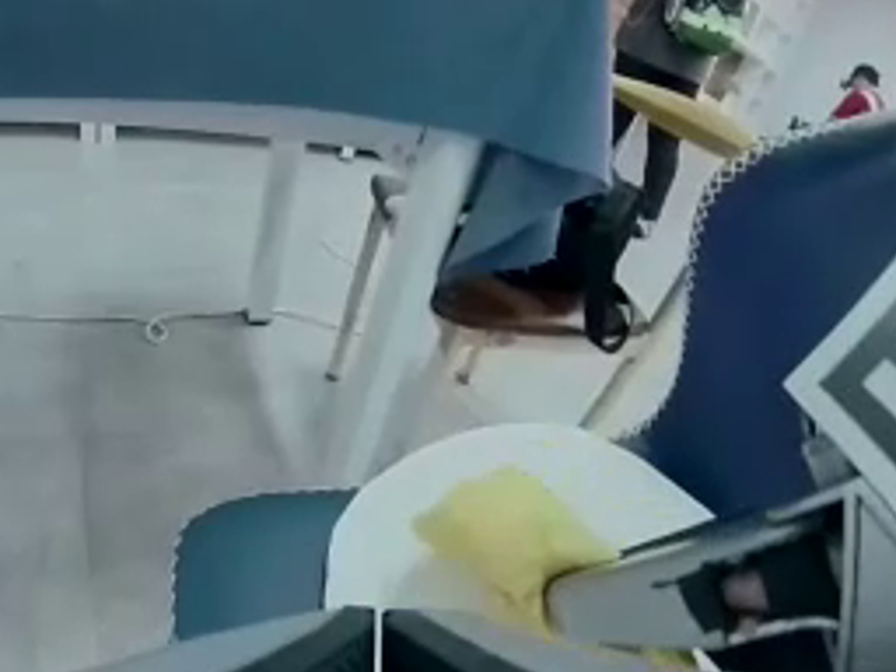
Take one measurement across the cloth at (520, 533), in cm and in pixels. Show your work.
True size ≈ 5.0 cm
Edges: (477, 583), (553, 495)
Size in the image = √((553 − 477)² + (583 − 495)²) = 116 px
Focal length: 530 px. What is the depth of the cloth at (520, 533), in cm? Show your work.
Distance from the camera = focal length × true size ÷ size in the image = 530 × 5.0 ÷ 116 = 22.8 cm
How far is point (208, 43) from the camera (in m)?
0.279
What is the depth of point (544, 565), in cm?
20.8
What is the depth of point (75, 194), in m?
1.366
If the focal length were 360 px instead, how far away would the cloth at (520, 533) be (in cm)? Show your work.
Distance from the camera = focal length × true size ÷ size in the image = 360 × 5.0 ÷ 116 = 15.5 cm
